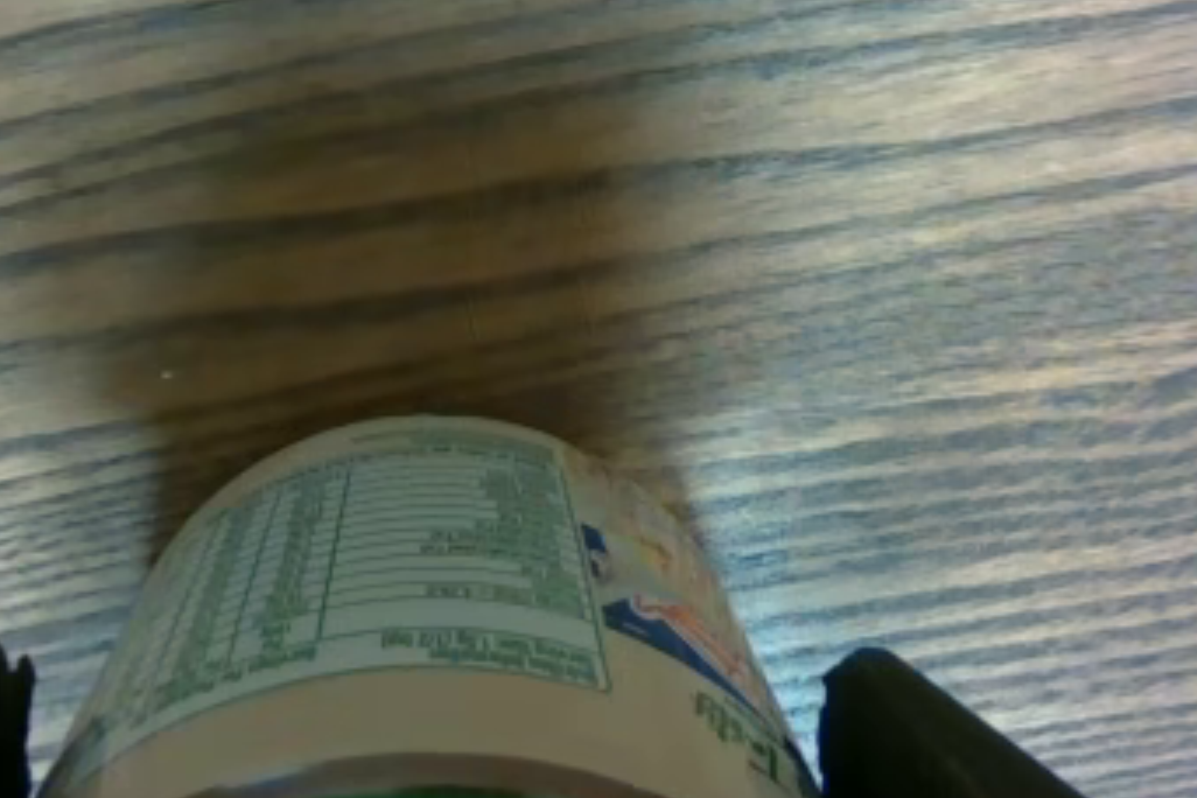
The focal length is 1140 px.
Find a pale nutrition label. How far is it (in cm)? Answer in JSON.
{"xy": [390, 561], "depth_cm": 8.7}
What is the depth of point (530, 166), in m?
0.117
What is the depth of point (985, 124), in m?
0.116
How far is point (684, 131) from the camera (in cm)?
11.6
